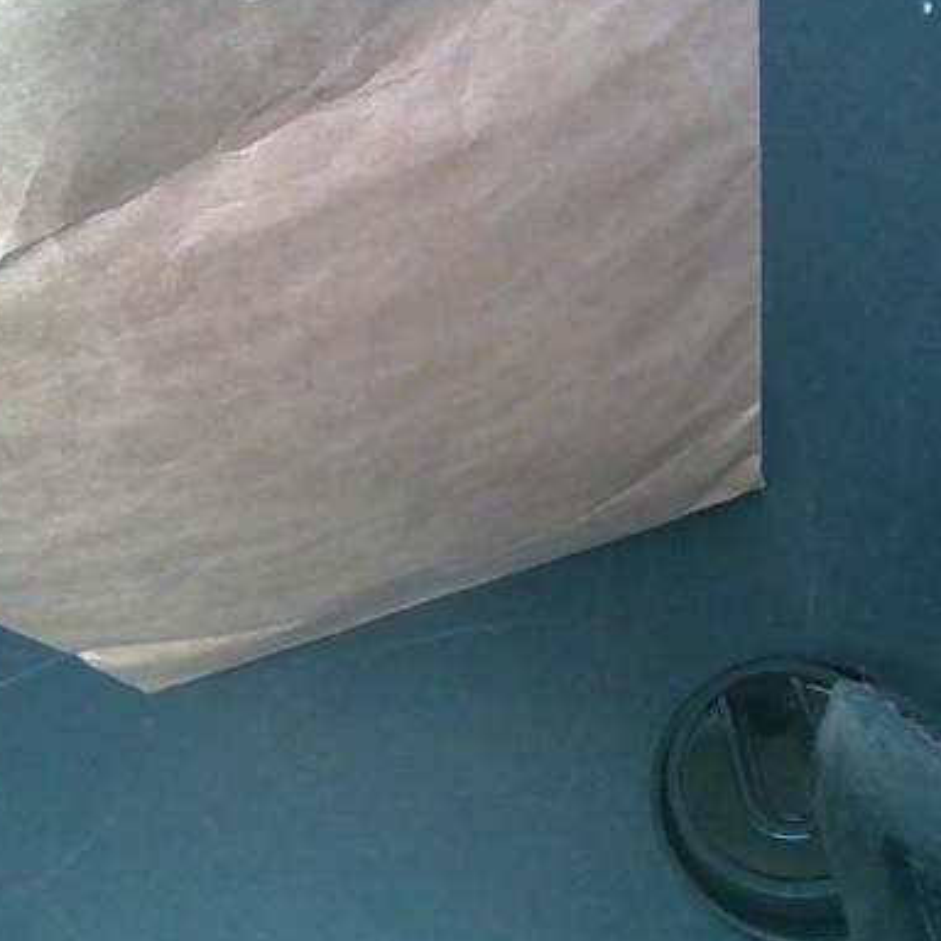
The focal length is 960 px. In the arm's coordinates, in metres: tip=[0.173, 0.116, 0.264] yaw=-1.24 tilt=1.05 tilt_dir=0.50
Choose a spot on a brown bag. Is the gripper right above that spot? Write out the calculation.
Brown bag: at (258, 226)
Spot straight below the gripper: (608, 933)
Gap right in the picture ≈ -0.028 m
Gap up in the picture ≈ 0.098 m
Picture right, in the arm's axes = (cos(yaw), sin(yaw)) = (cos(-1.24), sin(-1.24)) = (0.325, -0.946)
Picture up, in the arm's axes = (-sin(yaw), cos(yaw)) = (0.946, 0.325)
Move = gap right × picture right + gap up × picture up = -0.028 × (0.325, -0.946) + 0.098 × (0.946, 0.325) = (0.084, 0.058) m
Goal = tip + move = (0.173, 0.116) + (0.084, 0.058) = (0.257, 0.174) m
Length of the move = √(0.084² + 0.058²) = 0.102 m
Lined up (within 0.02 m)? 0.102 ≥ 0.02, so no
